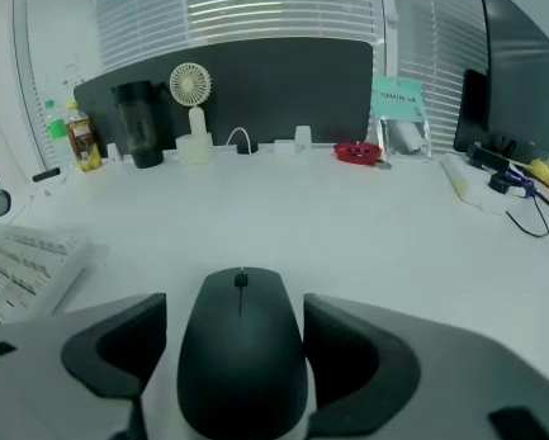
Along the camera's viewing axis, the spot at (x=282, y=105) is 39.0cm out.
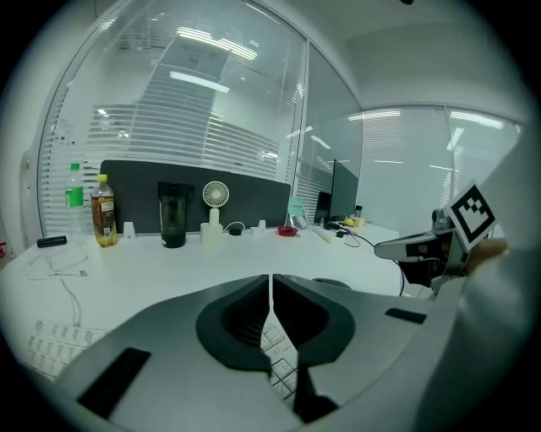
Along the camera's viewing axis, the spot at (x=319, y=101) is 76.1cm out.
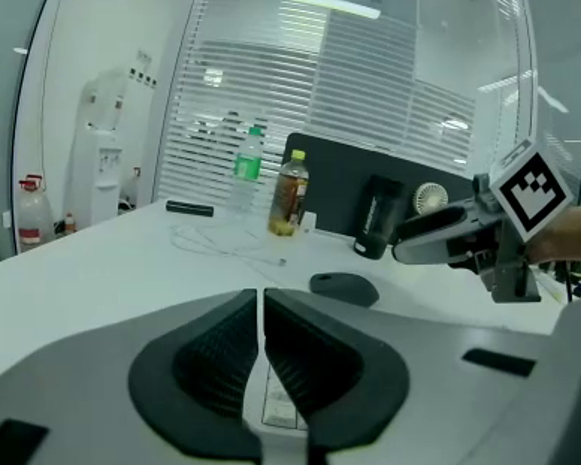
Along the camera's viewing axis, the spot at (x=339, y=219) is 60.6cm out.
